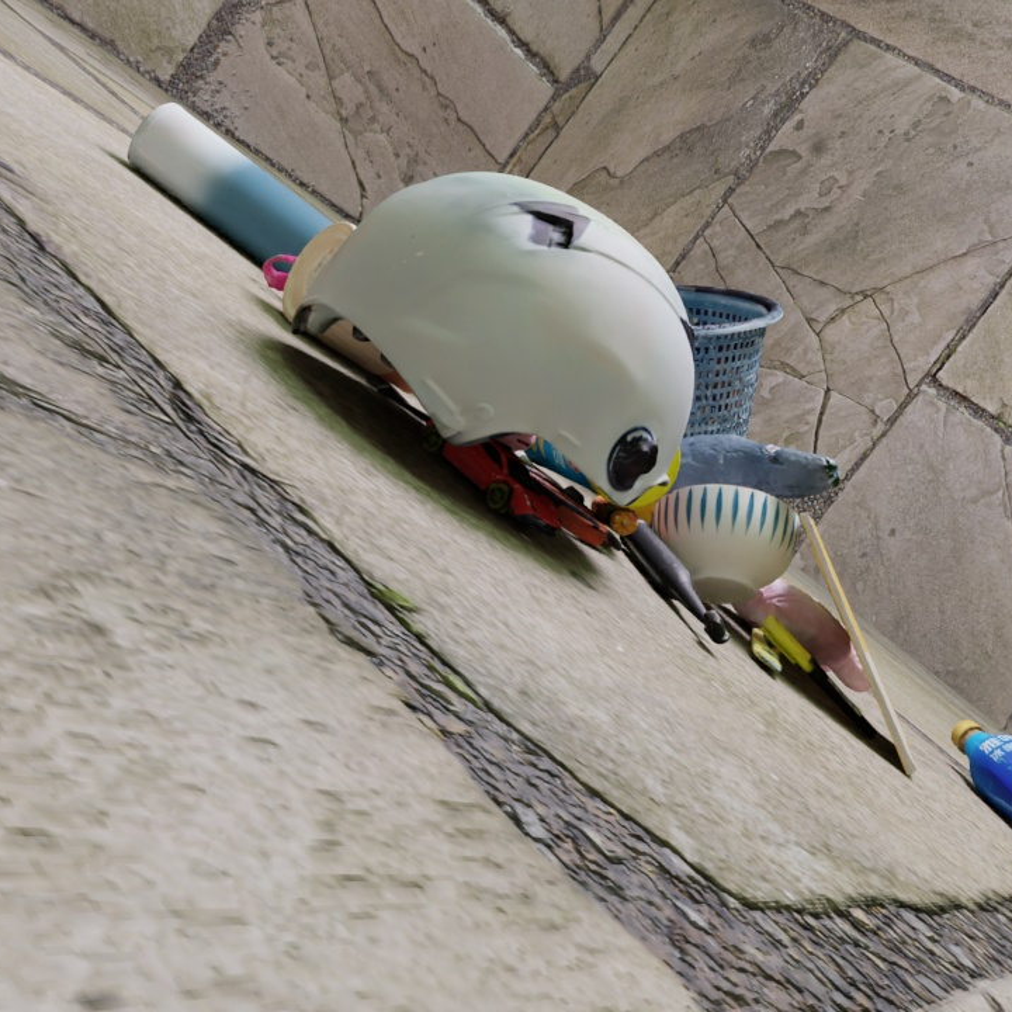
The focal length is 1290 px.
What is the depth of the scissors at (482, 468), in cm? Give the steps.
Opposite edges: (376, 389), (619, 543)
Actual size across the view ≈ 19.3 cm
Size in the image = √((619 - 376)² + (543 - 389)²) = 288 px
Distance from the camera = focal length · actual size / size in the image = 1290 · 19.3 / 288 = 86.4 cm
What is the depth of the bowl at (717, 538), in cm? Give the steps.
Opposite edges: (652, 528), (800, 528)
Actual size across the view ≈ 11.6 cm
Size in the image = 800 - 652 = 148 px
Distance from the camera = focal length · actual size / size in the image = 1290 · 11.6 / 148 = 101.1 cm
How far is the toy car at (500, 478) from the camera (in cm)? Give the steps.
Opposite edges: (432, 424), (549, 531)
Actual size across the view ≈ 9.4 cm
Size in the image = √((549 - 432)² + (531 - 424)²) = 159 px
Distance from the camera = focal length · actual size / size in the image = 1290 · 9.4 / 159 = 76.3 cm
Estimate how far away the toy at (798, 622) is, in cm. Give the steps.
Opposite edges: (739, 604), (868, 689)
Actual size across the view ≈ 13.5 cm
Size in the image = √((868 - 739)² + (689 - 604)²) = 154 px
Distance from the camera = focal length · actual size / size in the image = 1290 · 13.5 / 154 = 113.1 cm
